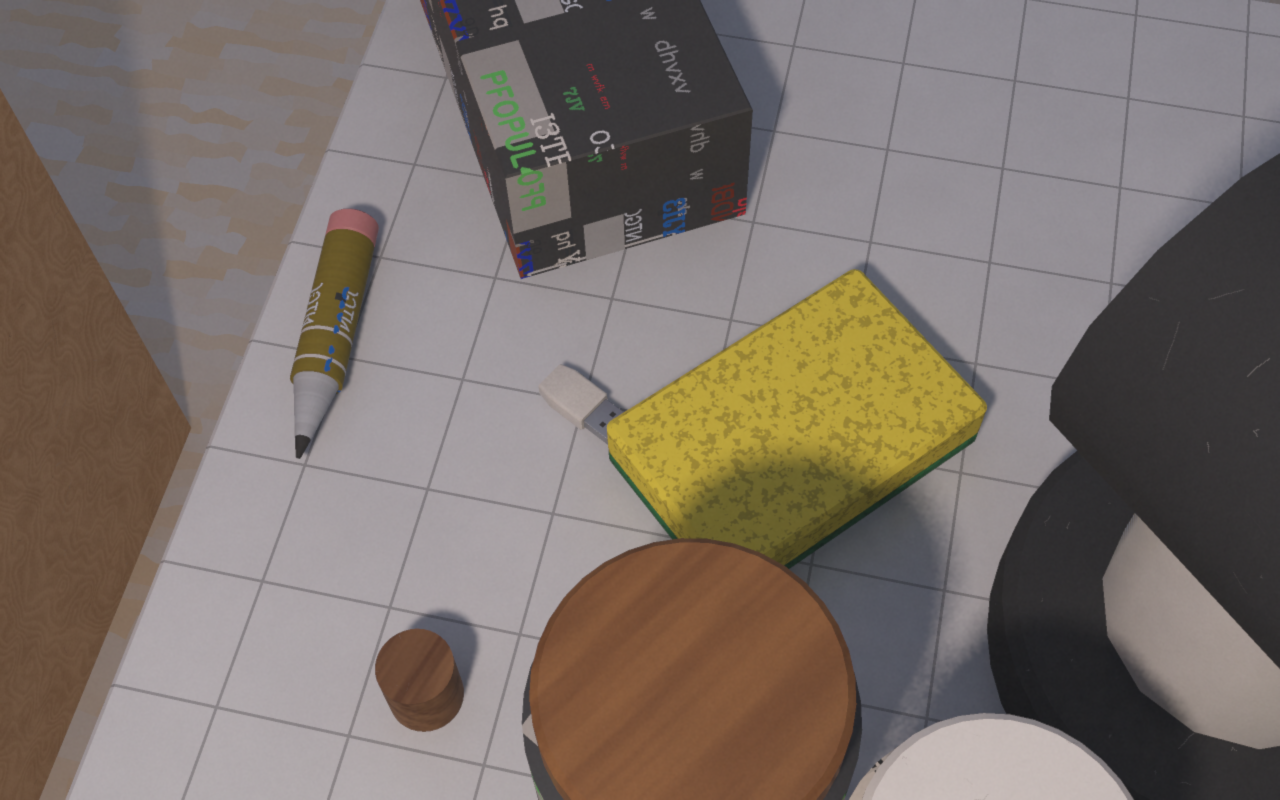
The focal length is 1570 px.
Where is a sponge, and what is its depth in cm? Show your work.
Pixel: (797, 426)
Edge pixels: (659, 522), (925, 340)
Apparent size = √((925 − 659)² + (522 − 340)²) = 322 px
Physical size ≈ 11.3 cm
Distance from the camera = focal length × physical size ÷ apparent size = 1570 × 11.3 ÷ 322 = 55.1 cm
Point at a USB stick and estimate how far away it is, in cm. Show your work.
Pixel: (578, 400)
Edge pixels: (547, 377), (608, 422)
Apparent size = √((608 − 547)² + (422 − 377)²) = 76 px
Physical size ≈ 2.8 cm
Distance from the camera = focal length × physical size ÷ apparent size = 1570 × 2.8 ÷ 76 = 57.8 cm
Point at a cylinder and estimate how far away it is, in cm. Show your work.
Pixel: (419, 679)
Edge pixels: (385, 696), (455, 662)
Apparent size = √((455 − 385)² + (696 − 662)²) = 78 px
Physical size ≈ 2.4 cm
Distance from the camera = focal length × physical size ÷ apparent size = 1570 × 2.4 ÷ 78 = 48.3 cm
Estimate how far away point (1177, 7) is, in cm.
65.1
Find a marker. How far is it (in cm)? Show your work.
Pixel: (331, 319)
Edge pixels: (302, 327), (352, 340)
Apparent size = √((352 − 302)² + (340 − 327)²) = 52 px
Physical size ≈ 1.8 cm
Distance from the camera = focal length × physical size ÷ apparent size = 1570 × 1.8 ÷ 52 = 54.3 cm
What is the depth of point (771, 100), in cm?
63.0
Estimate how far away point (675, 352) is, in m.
0.574
